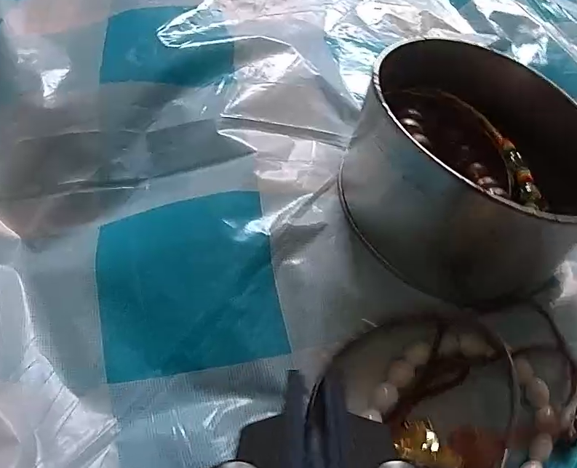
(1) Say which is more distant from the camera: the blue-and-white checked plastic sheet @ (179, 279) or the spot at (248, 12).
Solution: the spot at (248, 12)
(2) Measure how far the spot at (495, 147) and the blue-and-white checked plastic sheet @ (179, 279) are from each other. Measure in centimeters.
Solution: approximately 13.0 cm
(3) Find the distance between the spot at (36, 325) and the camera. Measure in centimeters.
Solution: approximately 11.9 cm
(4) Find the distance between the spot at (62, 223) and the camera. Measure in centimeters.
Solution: approximately 14.0 cm
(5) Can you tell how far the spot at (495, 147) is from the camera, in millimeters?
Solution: approximately 165 mm
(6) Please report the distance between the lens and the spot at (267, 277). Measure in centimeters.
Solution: approximately 13.8 cm
